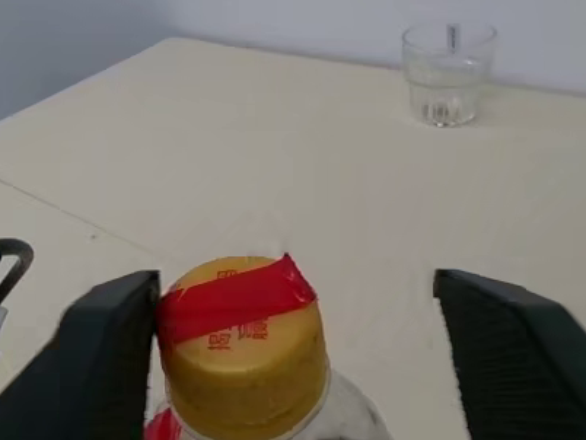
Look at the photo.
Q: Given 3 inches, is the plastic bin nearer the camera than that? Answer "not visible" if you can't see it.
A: not visible
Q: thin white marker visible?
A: no
Q: Can you tell if pixel (24, 126) is closer to the camera than pixel (427, 217)?
A: no
Q: Distance of the yellow cap from the lens? Give it in inches. Round it. Answer "not visible" if you can't see it.
A: 4 inches
